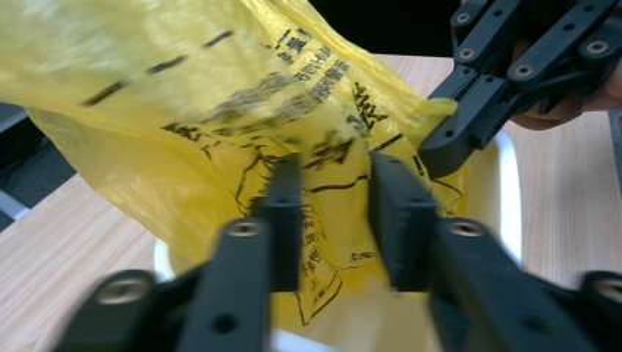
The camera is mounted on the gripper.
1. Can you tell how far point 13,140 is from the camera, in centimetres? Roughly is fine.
Somewhere near 173 centimetres.
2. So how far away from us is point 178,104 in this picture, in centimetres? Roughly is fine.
10 centimetres.
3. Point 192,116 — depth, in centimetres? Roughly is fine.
Roughly 10 centimetres from the viewpoint.
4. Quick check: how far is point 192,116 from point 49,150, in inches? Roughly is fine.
They're about 89 inches apart.
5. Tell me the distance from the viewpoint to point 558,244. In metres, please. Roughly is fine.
The depth is 0.25 metres.
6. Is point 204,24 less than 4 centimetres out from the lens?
no
